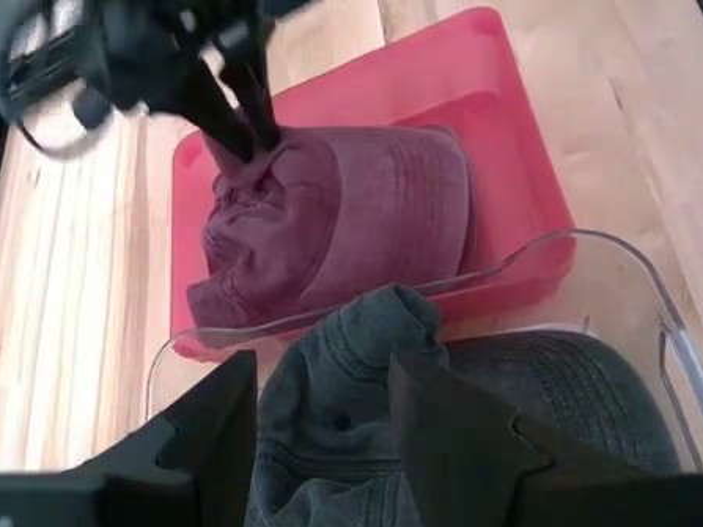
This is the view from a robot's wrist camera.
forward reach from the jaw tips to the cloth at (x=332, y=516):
2.7 inches.
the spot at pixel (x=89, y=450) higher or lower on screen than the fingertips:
Lower.
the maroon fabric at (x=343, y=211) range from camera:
12.1 inches.
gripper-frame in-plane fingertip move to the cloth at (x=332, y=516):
Right by 0.5 inches, down by 4.1 inches.
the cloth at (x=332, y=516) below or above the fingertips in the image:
Below.
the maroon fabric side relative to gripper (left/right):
Right.
